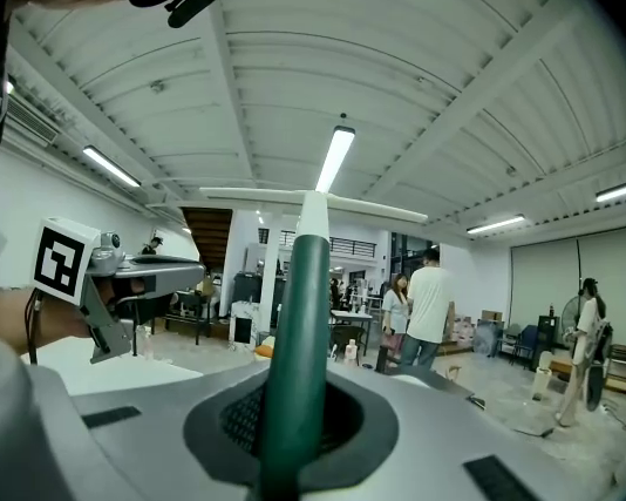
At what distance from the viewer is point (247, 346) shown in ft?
8.268

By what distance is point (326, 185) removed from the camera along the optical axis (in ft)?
7.586

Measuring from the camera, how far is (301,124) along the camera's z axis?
5.626ft

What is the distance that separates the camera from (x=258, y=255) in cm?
461.0

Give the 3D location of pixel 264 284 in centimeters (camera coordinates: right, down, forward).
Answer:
(-90.3, 62.9, 317.2)

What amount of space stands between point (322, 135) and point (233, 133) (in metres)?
0.958

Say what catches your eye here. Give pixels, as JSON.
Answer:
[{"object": "blade", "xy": [381, 209]}]

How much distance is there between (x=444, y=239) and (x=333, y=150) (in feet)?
12.639

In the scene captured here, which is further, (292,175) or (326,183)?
(292,175)

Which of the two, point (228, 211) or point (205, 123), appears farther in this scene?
point (228, 211)

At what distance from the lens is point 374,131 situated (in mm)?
1709

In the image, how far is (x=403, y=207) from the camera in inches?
130.59

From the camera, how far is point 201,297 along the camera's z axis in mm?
2695

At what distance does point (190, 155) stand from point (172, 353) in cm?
291.6

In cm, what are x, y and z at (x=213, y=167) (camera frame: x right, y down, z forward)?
(-152.8, -135.1, 245.2)

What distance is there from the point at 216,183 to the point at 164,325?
2.975 metres

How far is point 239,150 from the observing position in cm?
186.8

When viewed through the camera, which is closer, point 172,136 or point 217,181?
point 172,136
